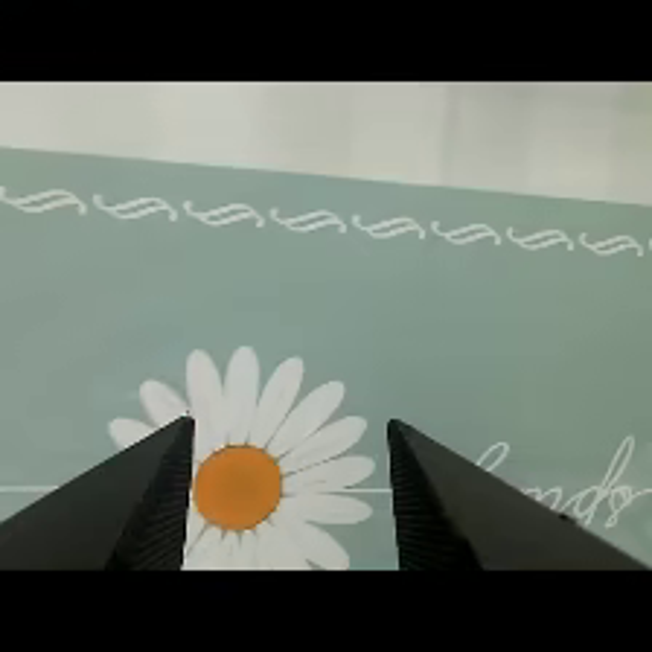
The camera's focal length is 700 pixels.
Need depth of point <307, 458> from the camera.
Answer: about 0.297 m
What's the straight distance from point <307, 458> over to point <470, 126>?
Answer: about 0.156 m
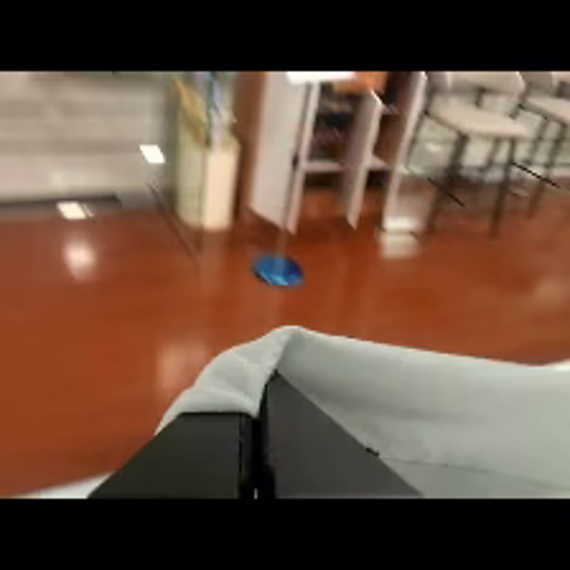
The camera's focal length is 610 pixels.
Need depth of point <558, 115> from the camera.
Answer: about 2.973 m
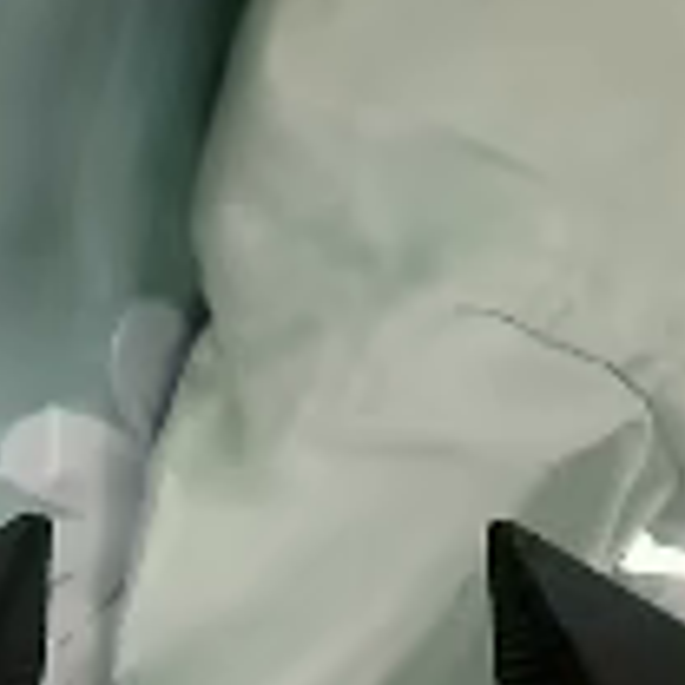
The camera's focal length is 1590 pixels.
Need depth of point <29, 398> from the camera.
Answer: about 0.212 m
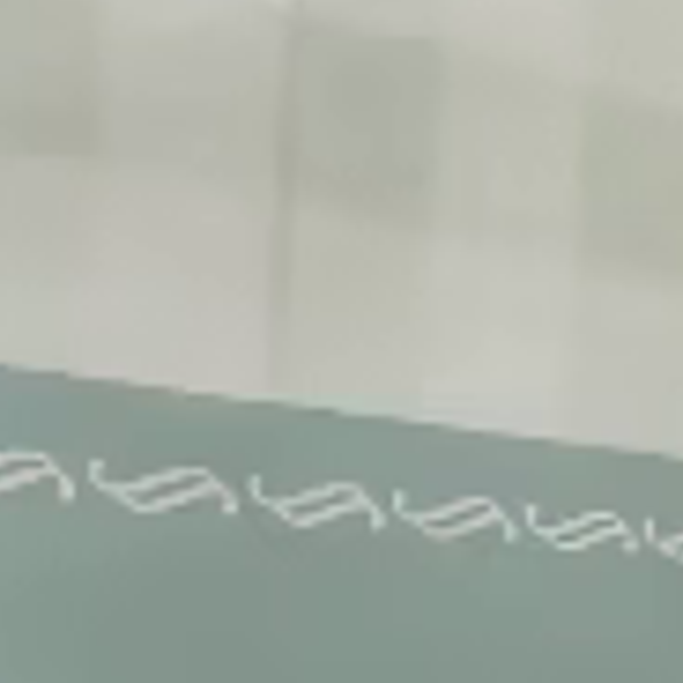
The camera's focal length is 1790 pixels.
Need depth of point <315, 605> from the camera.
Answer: about 0.347 m
